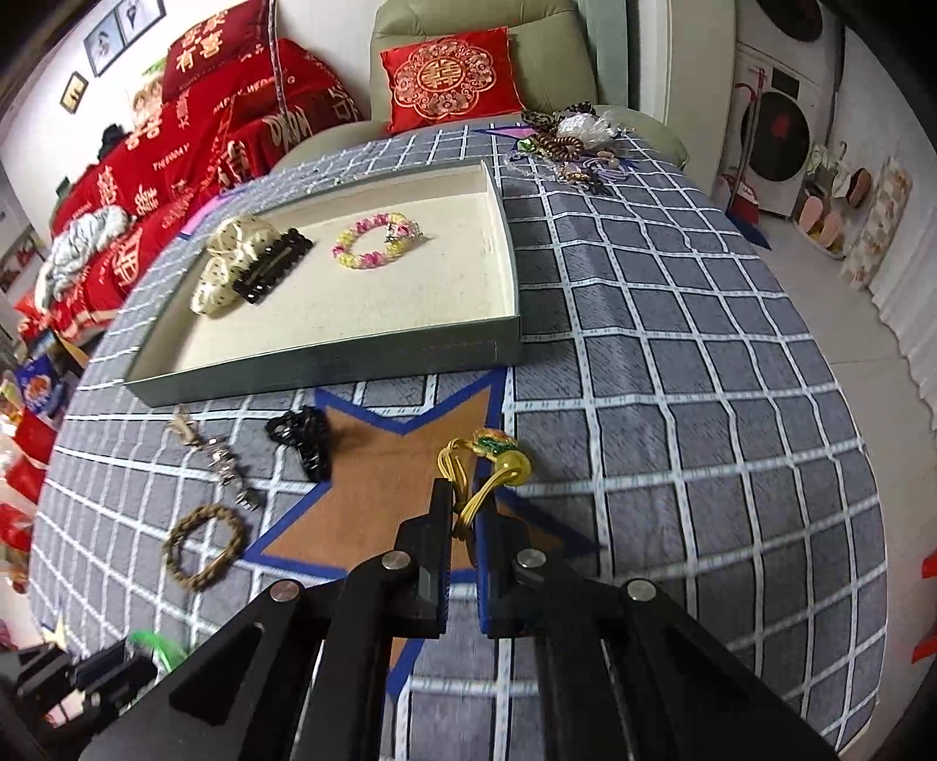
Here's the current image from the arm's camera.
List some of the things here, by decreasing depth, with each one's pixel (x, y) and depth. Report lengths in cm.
- cream fabric scrunchie: [239, 241]; 25.7 cm
- black beaded hair clip: [279, 258]; 25.5 cm
- pink yellow beaded bracelet: [403, 232]; 25.2 cm
- shallow rectangular box: [450, 303]; 21.3 cm
- black beaded hair clip: [307, 430]; 16.1 cm
- brown braided hair tie: [172, 547]; 14.9 cm

